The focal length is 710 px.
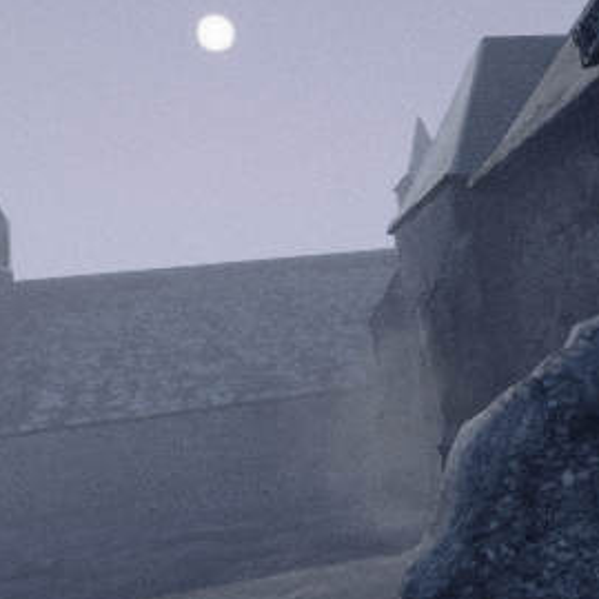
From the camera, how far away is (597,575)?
16.8 ft

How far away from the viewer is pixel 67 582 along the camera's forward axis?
18125 mm

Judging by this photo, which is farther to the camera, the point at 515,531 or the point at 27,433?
the point at 27,433

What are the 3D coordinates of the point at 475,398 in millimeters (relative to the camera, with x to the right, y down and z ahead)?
(3483, 1845, 13760)

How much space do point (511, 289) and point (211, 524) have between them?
38.6 feet

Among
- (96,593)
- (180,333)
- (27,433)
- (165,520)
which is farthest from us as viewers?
(180,333)

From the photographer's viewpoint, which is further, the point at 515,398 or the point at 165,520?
the point at 165,520

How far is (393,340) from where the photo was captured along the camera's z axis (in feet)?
69.2

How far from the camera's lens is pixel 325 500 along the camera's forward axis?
74.7ft

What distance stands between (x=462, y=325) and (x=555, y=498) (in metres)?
8.71

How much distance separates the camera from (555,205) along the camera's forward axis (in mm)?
10337

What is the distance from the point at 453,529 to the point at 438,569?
0.91ft

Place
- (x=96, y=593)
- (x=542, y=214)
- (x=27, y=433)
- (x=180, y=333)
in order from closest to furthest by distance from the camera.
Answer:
1. (x=542, y=214)
2. (x=96, y=593)
3. (x=27, y=433)
4. (x=180, y=333)

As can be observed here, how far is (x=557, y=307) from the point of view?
10.8 metres

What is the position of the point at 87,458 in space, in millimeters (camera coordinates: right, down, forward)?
(-7231, 5380, 28424)

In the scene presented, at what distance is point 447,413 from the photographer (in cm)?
1363

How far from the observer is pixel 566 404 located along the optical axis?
5220 mm

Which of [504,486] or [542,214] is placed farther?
[542,214]

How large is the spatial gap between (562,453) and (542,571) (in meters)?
0.80

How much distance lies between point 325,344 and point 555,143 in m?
21.1

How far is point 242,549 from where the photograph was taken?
60.6 ft

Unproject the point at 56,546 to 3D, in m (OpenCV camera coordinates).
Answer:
(-6.33, 6.50, 22.23)

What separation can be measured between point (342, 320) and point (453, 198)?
1753cm
